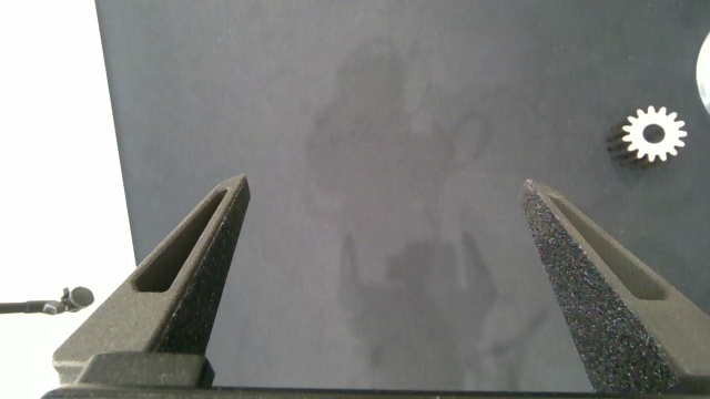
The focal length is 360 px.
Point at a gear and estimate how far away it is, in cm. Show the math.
Position in the image: (649, 150)
Edge pixels: (653, 108), (653, 161)
Size in the image = 161 - 108 = 53 px
Physical size ≈ 4.1 cm
Distance = focal length · physical size / size in the image = 360 · 4.1 / 53 = 27.8 cm
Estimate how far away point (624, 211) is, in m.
0.29
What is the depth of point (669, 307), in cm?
7.4
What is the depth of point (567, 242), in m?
0.10
